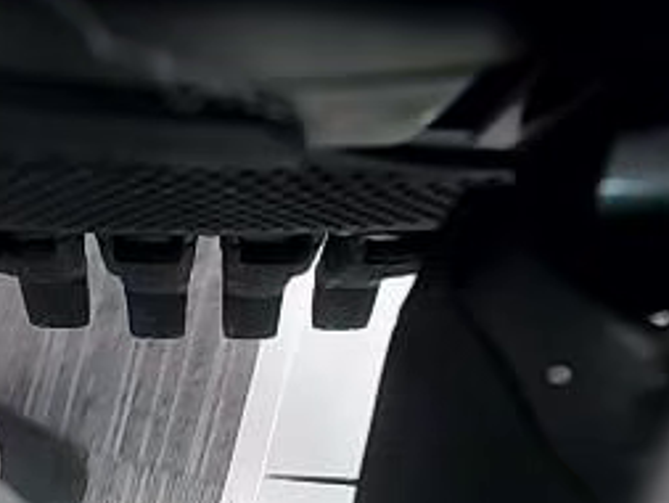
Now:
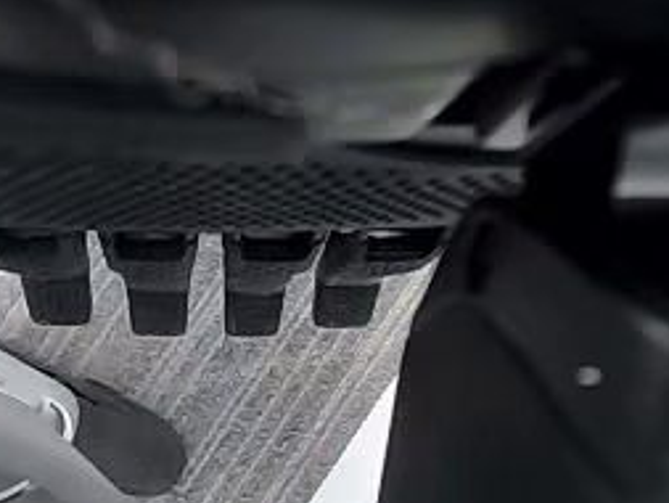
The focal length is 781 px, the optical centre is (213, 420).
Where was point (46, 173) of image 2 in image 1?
on the gripper
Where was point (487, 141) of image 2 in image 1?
on the gripper
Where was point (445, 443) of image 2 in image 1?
on the gripper
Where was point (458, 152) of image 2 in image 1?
on the gripper
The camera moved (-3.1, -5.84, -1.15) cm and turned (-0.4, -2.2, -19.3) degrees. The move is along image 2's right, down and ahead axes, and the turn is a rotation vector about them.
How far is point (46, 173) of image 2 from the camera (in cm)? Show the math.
Match in image 1: it moves with the camera, so can't triangulate
Estimated depth ≈ 7.1 cm
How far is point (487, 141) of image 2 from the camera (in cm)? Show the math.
Match in image 1: it moves with the camera, so can't triangulate
Estimated depth ≈ 6.3 cm
